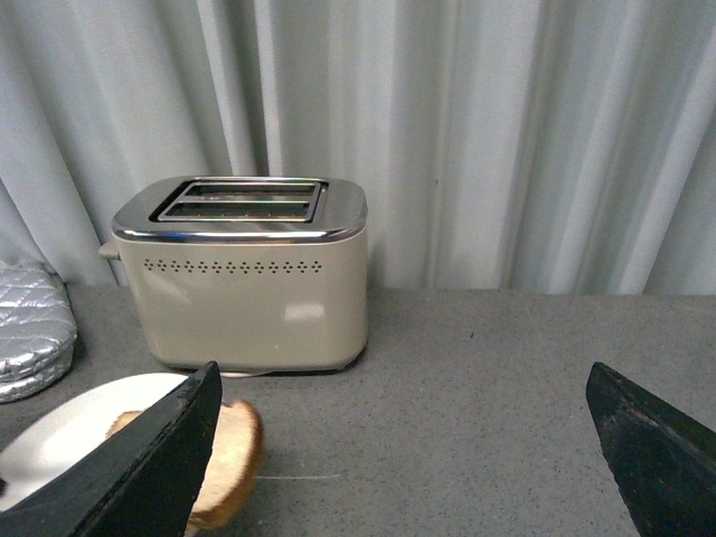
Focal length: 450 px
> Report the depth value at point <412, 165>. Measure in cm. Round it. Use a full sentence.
The estimated depth of point <412, 165> from the camera is 59 centimetres.
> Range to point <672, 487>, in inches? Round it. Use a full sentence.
Point <672, 487> is at a depth of 3 inches.
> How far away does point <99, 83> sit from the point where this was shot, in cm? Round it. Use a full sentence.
Measured from the camera, point <99, 83> is 53 centimetres away.
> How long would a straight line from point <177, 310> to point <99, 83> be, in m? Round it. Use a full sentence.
distance from point <177, 310> to point <99, 83> is roughly 0.31 metres
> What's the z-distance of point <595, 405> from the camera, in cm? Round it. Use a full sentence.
Point <595, 405> sits 10 centimetres from the camera.
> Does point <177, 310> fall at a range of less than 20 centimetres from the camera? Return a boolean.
False
